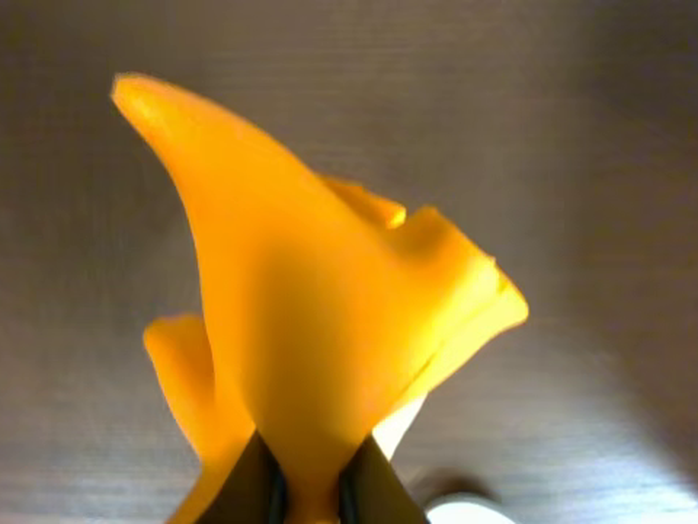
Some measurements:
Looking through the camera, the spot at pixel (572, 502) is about 8 in away.
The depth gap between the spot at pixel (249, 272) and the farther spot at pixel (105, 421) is 5 in.
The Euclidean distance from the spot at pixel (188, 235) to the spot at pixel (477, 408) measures 6 in.
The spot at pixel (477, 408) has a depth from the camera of 8 in.
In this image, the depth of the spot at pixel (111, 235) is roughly 8 in.
